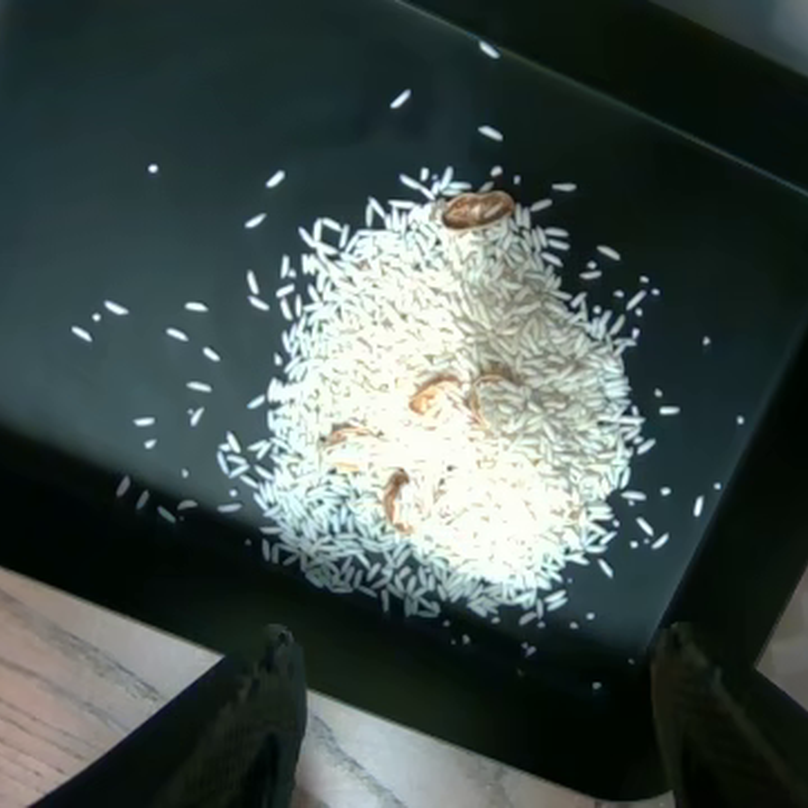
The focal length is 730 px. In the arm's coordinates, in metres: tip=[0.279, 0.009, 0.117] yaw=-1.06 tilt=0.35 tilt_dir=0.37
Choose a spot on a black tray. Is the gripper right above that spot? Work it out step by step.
Black tray: at (793, 245)
Spot straight below the gripper: (449, 476)
Gap right in the image ≈ 0.101 m
Gap up in the image ≈ 0.068 m
Image right, in the arm's axes = (cos(yaw), sin(yaw)) = (cos(-1.06), sin(-1.06)) = (0.489, -0.872)
Image up, in the arm's axes = (-sin(yaw), cos(yaw)) = (0.872, 0.489)
Move = gap right × image right + gap up × image up = 0.101 × (0.489, -0.872) + 0.068 × (0.872, 0.489) = (0.109, -0.055) m
Goal = tip + move = (0.279, 0.009) + (0.109, -0.055) = (0.388, -0.046) m
Distance to move = √(0.109² + (-0.055)²) = 0.122 m
Lined up (within 0.02 m)? 0.122 ≥ 0.02, so no
